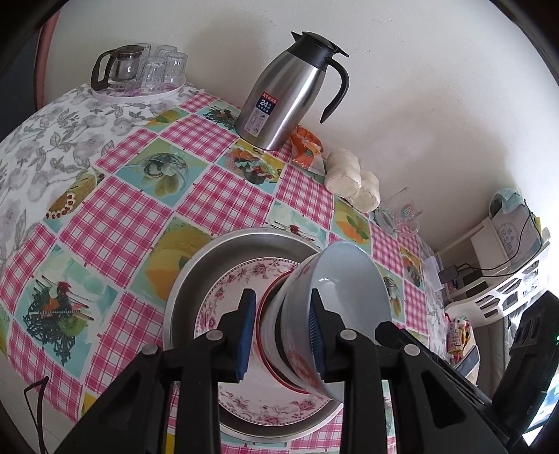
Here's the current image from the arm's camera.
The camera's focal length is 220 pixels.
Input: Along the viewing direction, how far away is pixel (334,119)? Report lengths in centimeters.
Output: Pixel (334,119) has a depth from the camera of 49.8 cm.
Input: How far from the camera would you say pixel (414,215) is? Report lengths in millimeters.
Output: Pixel (414,215) has a depth from the camera of 463 mm.
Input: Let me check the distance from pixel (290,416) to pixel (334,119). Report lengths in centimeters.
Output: Straight-line distance, pixel (290,416) to pixel (334,119): 61.9 cm.
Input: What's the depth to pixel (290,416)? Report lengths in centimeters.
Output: The estimated depth of pixel (290,416) from the camera is 16.2 cm.
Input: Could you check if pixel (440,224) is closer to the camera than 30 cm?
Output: No
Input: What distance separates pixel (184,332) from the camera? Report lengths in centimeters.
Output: From where the picture was taken, pixel (184,332) is about 15.4 cm away.
